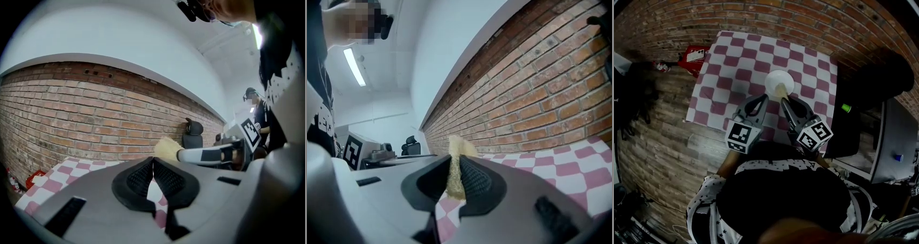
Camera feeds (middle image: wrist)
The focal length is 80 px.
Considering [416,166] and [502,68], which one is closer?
[416,166]

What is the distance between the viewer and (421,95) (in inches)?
53.02

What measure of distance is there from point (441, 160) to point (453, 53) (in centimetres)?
63.0

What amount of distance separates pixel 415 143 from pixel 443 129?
0.99m

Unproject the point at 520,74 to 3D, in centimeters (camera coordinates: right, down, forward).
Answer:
(31.0, -23.4, 32.0)

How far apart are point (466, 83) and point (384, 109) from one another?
2992 mm

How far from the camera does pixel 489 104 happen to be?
513mm

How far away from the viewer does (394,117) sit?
7.460 feet

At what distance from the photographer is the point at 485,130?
1.939ft

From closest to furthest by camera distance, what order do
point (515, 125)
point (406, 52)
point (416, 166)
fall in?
point (416, 166) < point (515, 125) < point (406, 52)

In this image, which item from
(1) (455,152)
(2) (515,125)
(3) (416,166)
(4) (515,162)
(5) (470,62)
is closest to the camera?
(3) (416,166)

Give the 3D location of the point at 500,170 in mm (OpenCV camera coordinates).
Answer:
(39, 46, 67)

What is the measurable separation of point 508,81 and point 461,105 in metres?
0.44

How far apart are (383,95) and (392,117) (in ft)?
3.01

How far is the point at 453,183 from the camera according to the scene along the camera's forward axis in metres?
0.10

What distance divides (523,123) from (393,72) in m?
3.03

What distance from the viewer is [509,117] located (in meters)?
0.43

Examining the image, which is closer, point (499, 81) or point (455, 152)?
point (455, 152)

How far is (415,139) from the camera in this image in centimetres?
171.2

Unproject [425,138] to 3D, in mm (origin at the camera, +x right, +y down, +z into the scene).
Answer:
(-1132, 578, 2560)

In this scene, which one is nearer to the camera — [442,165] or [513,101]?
[442,165]

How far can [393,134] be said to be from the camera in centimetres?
215.5

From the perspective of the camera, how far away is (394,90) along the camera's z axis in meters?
2.38
